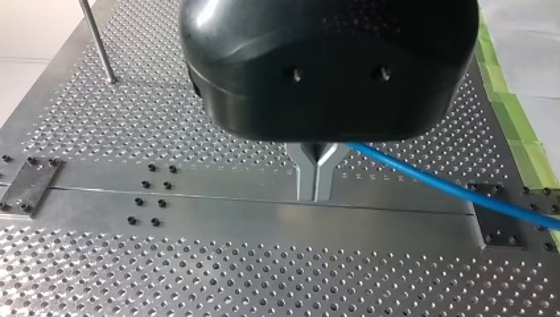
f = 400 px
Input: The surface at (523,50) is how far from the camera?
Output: about 0.804 meters
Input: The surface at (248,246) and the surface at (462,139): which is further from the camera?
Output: the surface at (462,139)
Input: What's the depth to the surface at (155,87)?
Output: about 0.697 meters
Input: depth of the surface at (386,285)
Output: about 0.468 meters
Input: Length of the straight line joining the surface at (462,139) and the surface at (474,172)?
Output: about 0.068 meters
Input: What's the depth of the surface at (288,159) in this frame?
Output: about 0.597 meters
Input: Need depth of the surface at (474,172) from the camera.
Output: about 0.586 meters
